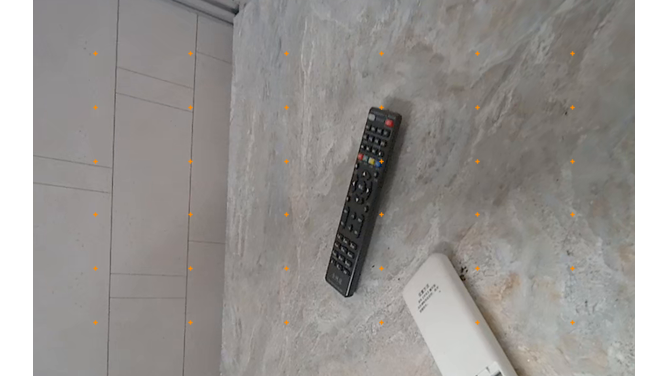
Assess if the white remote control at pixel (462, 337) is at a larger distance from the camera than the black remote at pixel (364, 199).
no

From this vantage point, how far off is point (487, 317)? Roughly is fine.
about 32 centimeters

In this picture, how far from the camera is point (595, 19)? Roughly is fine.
about 30 centimeters

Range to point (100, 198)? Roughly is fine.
about 75 centimeters

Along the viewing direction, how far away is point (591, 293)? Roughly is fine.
about 27 centimeters

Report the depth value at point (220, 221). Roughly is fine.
about 85 centimeters

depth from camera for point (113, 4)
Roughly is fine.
about 79 centimeters

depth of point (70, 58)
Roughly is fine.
about 75 centimeters

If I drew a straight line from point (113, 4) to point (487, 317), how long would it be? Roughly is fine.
about 75 centimeters

